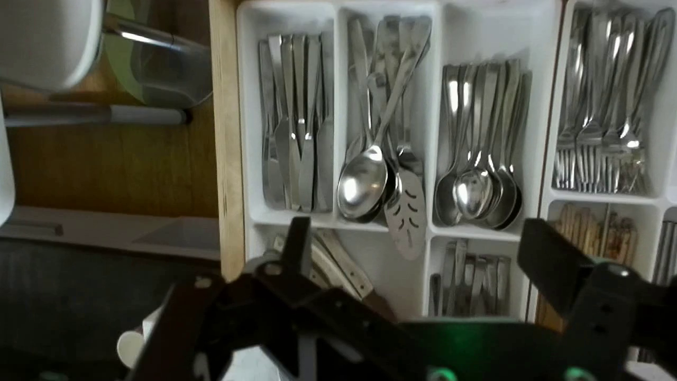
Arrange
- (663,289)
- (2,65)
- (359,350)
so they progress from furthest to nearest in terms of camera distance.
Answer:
(2,65) > (663,289) > (359,350)

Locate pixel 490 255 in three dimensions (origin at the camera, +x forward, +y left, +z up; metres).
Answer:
(0.503, -0.192, -0.083)

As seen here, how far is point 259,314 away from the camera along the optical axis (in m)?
0.11

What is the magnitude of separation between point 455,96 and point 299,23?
8.66 inches

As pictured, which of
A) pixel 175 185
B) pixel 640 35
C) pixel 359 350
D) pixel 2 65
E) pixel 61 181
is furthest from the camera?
pixel 61 181

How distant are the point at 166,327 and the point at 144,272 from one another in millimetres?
935

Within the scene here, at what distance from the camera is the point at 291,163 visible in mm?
533

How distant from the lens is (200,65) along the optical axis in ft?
4.85

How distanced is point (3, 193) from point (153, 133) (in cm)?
86.4

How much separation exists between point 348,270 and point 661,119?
40.3cm

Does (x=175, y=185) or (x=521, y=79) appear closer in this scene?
(x=521, y=79)

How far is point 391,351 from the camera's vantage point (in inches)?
3.01

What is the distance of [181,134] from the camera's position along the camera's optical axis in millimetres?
1504

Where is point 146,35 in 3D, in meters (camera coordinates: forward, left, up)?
(1.317, 0.663, 0.530)

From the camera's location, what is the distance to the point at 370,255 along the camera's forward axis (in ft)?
1.77

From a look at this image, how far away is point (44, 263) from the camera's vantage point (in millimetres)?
1028

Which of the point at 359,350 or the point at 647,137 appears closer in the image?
the point at 359,350

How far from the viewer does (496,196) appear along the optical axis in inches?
18.03

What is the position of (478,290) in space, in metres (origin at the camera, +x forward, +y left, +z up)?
(0.513, -0.181, -0.130)

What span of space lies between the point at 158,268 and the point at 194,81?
858mm

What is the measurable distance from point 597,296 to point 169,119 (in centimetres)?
158.3

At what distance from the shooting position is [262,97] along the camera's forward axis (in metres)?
0.52

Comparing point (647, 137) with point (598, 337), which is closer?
point (598, 337)
